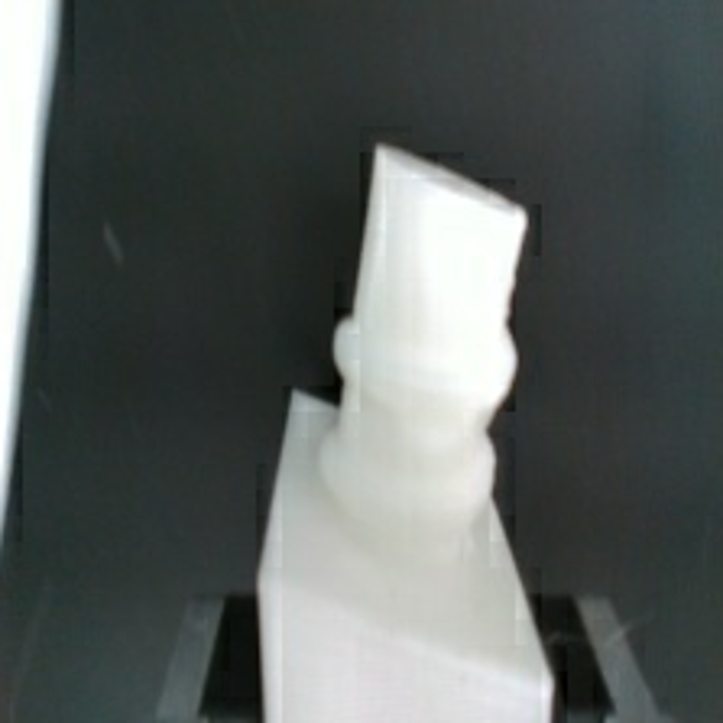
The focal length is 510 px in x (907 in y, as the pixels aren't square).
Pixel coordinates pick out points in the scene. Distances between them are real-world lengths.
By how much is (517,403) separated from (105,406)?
82mm

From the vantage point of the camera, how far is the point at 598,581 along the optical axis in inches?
3.96

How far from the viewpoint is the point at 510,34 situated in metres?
0.085

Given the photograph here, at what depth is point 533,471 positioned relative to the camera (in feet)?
0.322

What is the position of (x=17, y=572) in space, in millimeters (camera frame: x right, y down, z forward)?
(-76, 26, 114)

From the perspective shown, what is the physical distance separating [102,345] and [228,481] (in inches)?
1.14

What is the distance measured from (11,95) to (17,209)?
0.039ft

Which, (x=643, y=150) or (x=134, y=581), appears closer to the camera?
(x=643, y=150)

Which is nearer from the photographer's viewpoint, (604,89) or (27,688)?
(604,89)

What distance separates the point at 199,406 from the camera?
103 mm

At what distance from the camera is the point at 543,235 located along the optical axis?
3.56 inches

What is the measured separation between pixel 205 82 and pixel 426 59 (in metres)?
0.039

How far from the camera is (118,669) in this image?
0.116 metres

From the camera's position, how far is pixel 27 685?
0.120 m

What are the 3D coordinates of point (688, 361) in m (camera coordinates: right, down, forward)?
(0.059, 0.000, 0.092)

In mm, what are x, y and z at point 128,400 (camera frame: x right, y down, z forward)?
(-47, 4, 104)

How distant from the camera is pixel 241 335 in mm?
99

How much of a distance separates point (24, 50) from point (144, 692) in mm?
78

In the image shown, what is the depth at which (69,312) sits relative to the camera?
102mm
